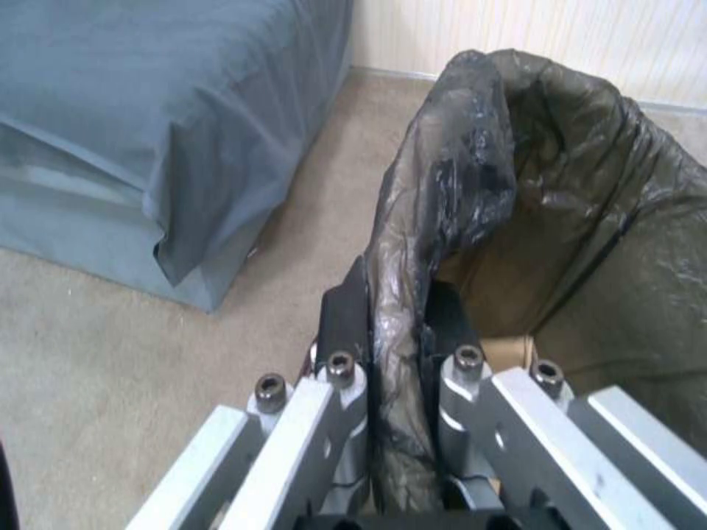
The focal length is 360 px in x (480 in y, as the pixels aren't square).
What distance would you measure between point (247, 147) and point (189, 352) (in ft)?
0.856

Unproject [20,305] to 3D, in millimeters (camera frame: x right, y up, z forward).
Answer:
(-562, -42, 604)

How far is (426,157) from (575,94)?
10.0 centimetres

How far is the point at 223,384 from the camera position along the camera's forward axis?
538 mm

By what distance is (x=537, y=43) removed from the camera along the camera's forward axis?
950mm

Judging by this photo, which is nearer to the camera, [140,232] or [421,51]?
[140,232]

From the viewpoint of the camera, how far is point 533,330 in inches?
9.35

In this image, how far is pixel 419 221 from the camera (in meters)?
0.117

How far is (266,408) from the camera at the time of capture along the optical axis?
0.094 m

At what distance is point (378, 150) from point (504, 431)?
2.743 ft

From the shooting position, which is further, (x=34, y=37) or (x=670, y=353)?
(x=34, y=37)

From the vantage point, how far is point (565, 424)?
73mm

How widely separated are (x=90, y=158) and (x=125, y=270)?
23.3 cm

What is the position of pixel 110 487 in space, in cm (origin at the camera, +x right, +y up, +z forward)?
(-30.2, -20.2, 44.6)

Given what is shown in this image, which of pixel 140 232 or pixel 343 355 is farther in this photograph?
pixel 140 232

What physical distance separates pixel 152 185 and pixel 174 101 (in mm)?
76

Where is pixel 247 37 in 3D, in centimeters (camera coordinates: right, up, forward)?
(-15.0, 24.9, 50.9)

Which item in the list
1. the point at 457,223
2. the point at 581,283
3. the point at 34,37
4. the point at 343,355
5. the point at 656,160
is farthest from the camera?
the point at 34,37

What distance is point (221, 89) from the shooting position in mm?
445

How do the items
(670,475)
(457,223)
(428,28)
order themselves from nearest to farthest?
(670,475), (457,223), (428,28)

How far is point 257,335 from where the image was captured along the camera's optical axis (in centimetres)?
58.9

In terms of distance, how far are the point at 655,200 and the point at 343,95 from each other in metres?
0.942

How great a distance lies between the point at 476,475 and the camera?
9.8 cm
